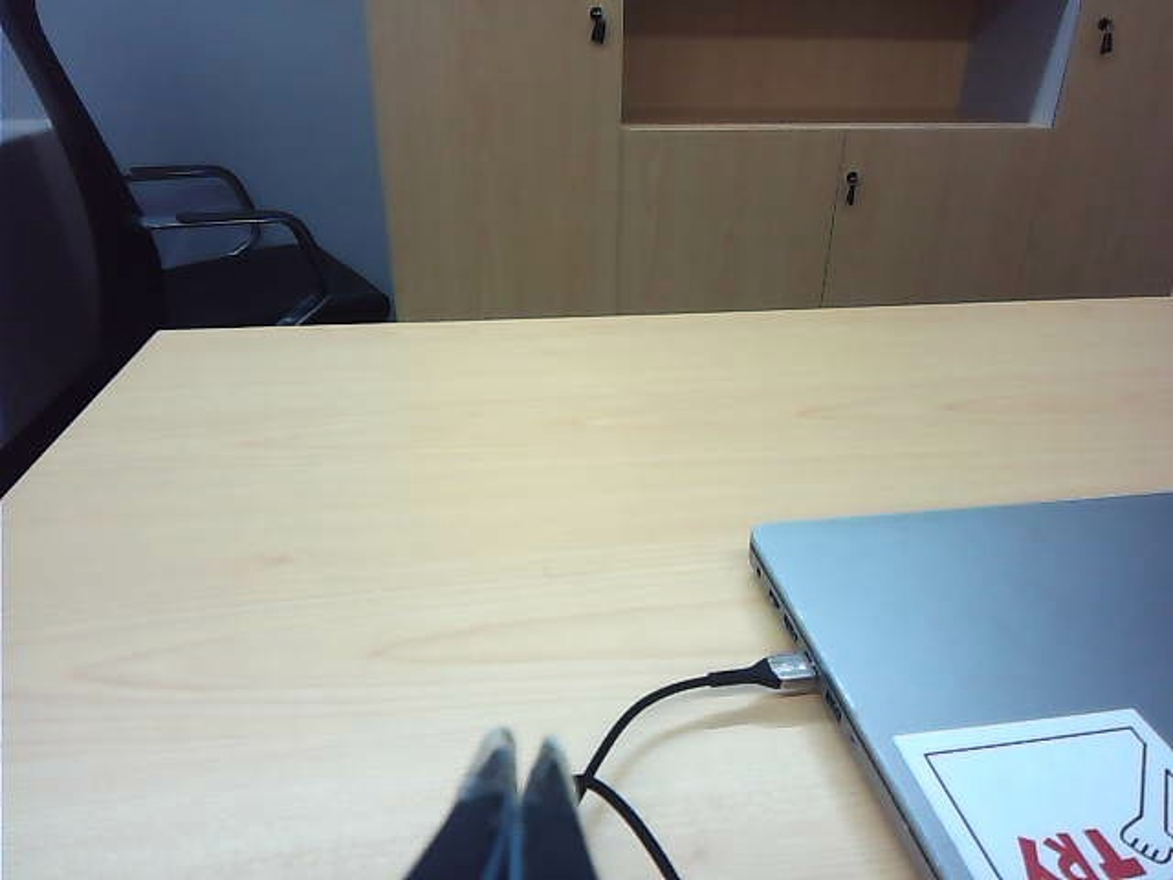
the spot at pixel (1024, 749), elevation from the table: 2.2 cm
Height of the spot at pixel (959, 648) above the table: 2.2 cm
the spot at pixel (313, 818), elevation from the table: 0.0 cm
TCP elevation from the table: 16.0 cm
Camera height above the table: 23.8 cm
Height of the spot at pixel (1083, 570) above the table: 2.2 cm
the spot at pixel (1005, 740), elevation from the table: 2.2 cm
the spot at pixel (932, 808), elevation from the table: 2.2 cm
